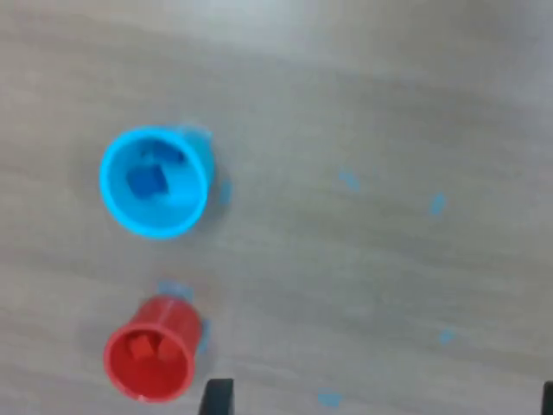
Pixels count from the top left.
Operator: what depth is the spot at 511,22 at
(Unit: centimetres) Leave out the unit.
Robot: 47.0
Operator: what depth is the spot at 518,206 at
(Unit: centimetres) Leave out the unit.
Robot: 52.7
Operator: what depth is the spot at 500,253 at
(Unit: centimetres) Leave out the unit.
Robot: 54.7
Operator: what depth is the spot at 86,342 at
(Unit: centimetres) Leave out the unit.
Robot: 63.4
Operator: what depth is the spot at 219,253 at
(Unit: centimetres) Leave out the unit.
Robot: 57.7
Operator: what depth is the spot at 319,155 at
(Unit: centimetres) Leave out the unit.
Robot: 52.8
